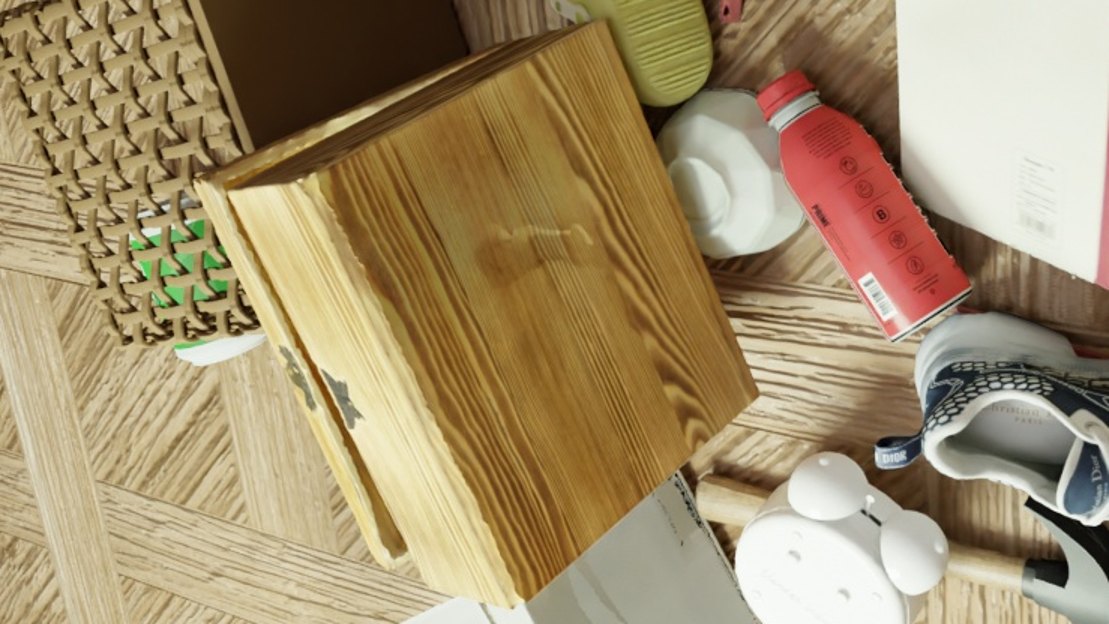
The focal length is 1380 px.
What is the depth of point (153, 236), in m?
1.145
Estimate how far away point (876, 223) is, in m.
0.824
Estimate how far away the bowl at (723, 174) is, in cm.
90.9
